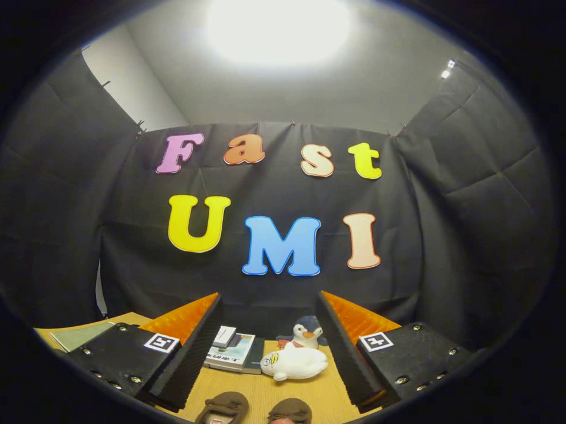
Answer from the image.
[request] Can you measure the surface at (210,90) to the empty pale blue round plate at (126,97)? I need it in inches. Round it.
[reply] empty pale blue round plate not found
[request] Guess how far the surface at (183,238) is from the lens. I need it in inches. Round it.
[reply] 35
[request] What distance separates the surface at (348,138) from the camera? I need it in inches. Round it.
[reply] 46
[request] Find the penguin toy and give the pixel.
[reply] (306,333)
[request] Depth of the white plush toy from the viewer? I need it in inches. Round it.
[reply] 15
